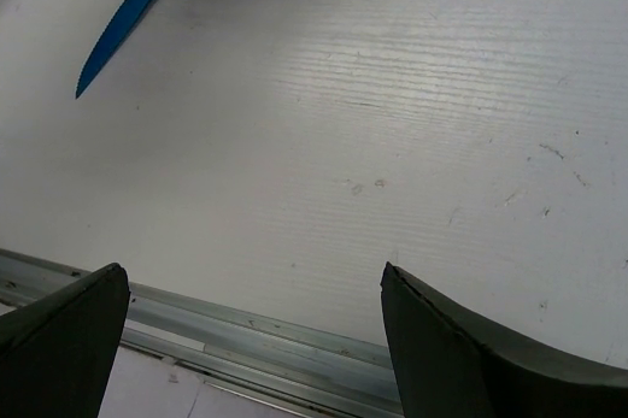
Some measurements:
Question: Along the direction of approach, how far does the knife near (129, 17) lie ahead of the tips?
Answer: The knife near (129, 17) is 10.4 inches ahead.

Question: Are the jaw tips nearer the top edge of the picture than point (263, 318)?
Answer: Yes.

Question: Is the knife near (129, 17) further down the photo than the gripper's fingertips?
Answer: No.

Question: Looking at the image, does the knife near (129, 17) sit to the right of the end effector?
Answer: No.

